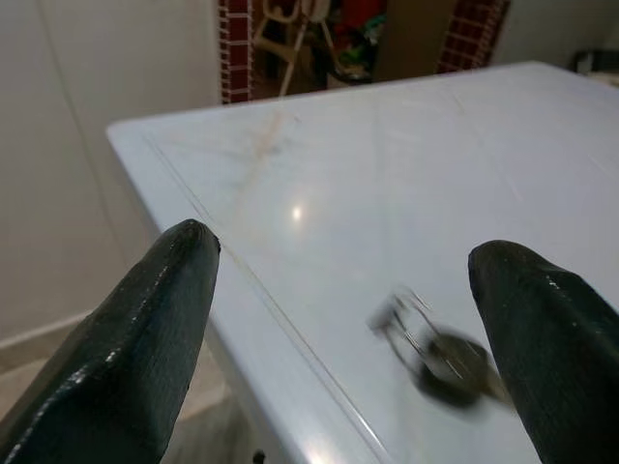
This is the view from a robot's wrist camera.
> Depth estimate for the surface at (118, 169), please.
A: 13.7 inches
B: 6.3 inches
A
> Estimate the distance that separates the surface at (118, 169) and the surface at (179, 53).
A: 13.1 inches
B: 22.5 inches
B
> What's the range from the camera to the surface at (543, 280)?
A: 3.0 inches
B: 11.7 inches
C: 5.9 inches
A
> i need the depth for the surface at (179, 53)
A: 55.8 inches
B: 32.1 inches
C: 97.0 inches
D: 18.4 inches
B
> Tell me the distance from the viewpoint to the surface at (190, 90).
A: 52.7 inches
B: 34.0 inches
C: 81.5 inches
B
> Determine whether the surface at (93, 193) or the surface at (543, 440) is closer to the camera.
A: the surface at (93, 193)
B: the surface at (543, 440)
B
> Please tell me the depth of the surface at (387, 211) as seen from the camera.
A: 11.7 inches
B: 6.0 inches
A
